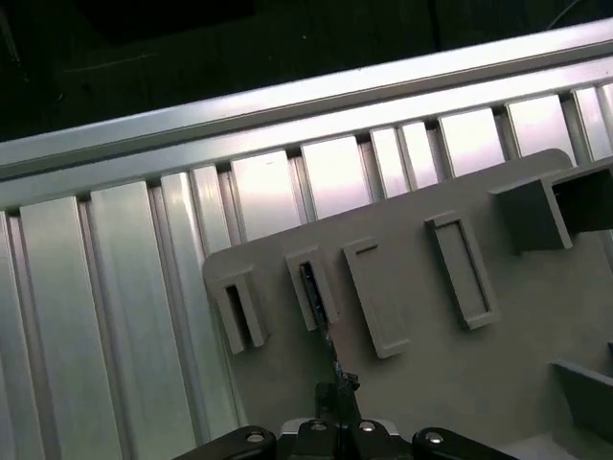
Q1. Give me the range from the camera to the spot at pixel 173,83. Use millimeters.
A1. 1015 mm

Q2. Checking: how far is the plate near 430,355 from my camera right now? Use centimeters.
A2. 19.8 cm

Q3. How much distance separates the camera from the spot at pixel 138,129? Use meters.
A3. 0.207 m

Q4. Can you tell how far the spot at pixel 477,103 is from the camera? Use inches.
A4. 8.4 in

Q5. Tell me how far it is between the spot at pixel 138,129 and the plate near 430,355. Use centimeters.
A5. 19.8 cm

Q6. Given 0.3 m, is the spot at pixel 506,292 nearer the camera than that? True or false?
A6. True

